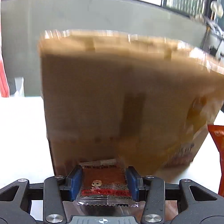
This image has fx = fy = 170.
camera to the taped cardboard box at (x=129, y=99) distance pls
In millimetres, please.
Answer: 206
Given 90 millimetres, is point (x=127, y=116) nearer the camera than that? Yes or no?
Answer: No
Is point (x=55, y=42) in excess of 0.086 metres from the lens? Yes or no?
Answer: Yes
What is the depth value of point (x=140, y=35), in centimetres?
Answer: 152.2
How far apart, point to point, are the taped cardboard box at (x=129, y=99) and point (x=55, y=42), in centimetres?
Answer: 10.9
